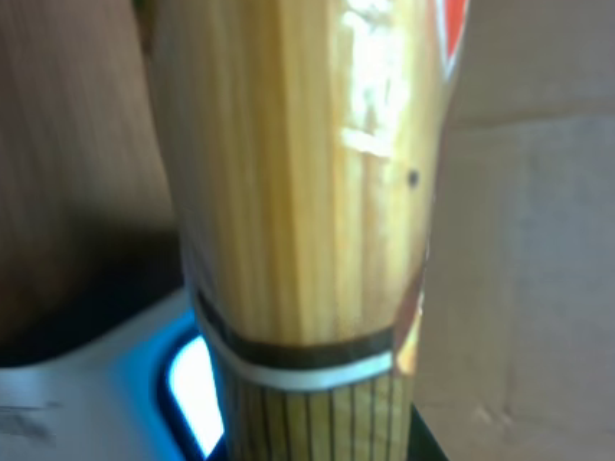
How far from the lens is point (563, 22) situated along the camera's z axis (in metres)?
0.194

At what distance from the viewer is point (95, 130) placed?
176 mm

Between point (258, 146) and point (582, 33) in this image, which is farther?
point (582, 33)

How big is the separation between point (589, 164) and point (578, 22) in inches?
2.39

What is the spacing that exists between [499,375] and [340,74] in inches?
9.47

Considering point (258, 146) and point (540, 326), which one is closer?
point (258, 146)

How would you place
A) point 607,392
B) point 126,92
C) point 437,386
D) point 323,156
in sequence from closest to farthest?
point 323,156 < point 126,92 < point 607,392 < point 437,386

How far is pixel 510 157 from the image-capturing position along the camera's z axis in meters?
0.217

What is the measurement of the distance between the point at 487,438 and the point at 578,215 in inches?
5.27

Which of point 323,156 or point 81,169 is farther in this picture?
point 81,169

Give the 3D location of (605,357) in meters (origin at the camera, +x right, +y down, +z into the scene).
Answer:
(0.141, 0.060, 0.214)

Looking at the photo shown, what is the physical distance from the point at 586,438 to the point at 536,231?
0.357 feet

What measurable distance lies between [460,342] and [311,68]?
0.236m

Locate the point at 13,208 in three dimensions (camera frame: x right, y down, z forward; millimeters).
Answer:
(-93, -7, 151)

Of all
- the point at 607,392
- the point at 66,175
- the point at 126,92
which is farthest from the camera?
the point at 607,392

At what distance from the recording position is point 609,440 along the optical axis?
220 millimetres

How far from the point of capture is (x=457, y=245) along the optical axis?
240 millimetres

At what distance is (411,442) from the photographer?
2.49 inches

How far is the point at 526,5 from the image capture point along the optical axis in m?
0.200

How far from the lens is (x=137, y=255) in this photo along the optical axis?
0.617ft

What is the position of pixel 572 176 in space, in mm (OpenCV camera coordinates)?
(120, -24, 205)

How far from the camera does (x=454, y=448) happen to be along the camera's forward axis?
26.7 centimetres

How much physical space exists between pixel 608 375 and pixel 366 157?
0.229 m
